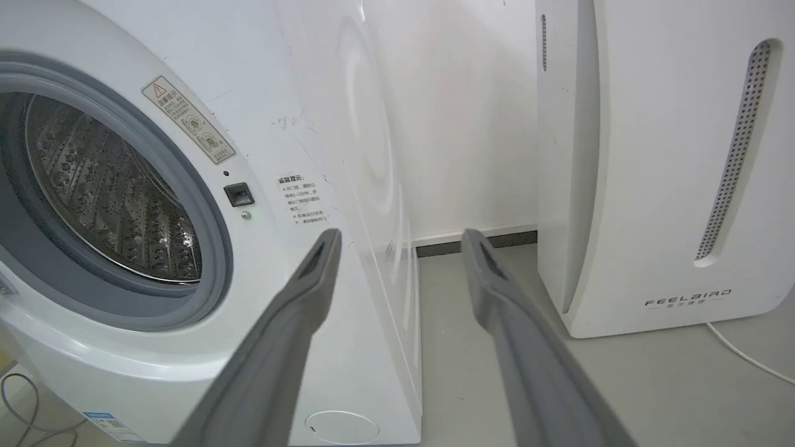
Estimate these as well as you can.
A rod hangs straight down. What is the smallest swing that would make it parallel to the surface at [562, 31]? around 1°
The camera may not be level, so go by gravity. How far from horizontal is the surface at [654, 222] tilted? around 89°
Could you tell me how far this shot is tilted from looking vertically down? around 59°
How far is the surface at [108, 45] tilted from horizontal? around 86°
